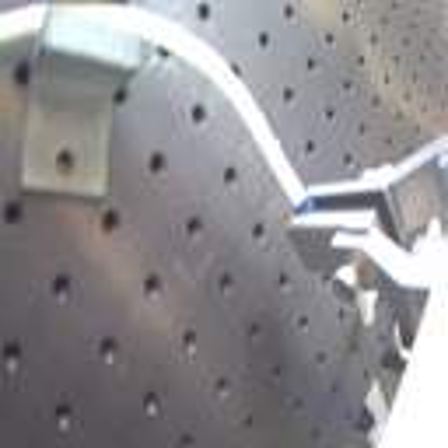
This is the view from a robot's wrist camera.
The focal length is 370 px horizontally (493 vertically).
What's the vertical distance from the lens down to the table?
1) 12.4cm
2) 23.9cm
1
